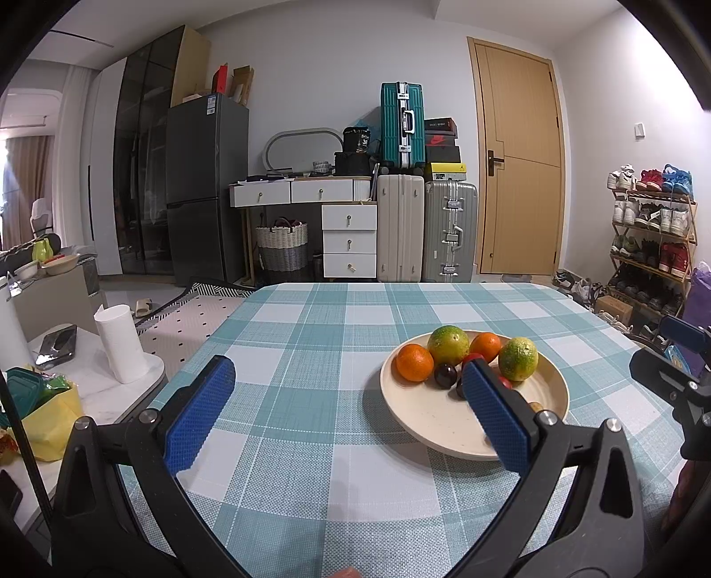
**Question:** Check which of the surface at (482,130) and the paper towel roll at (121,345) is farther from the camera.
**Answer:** surface at (482,130)

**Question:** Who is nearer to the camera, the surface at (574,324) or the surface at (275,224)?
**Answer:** surface at (574,324)

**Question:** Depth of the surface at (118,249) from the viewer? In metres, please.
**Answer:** 2.56

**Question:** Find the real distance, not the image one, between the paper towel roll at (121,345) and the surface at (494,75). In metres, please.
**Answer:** 3.24

